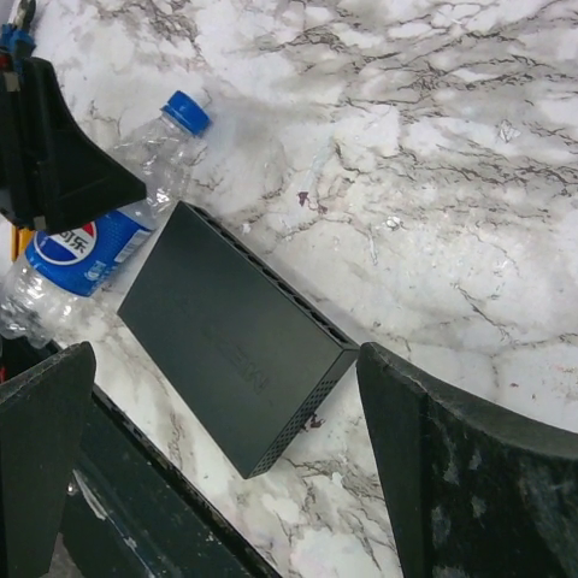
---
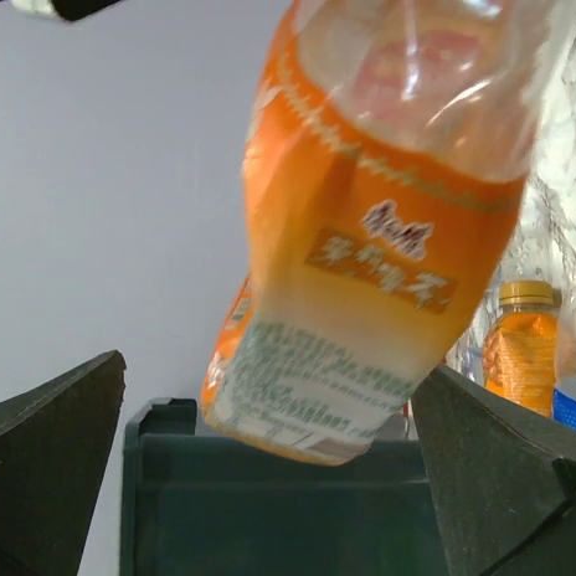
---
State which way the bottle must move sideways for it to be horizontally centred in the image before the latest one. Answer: right
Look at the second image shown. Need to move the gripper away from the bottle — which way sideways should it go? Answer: left
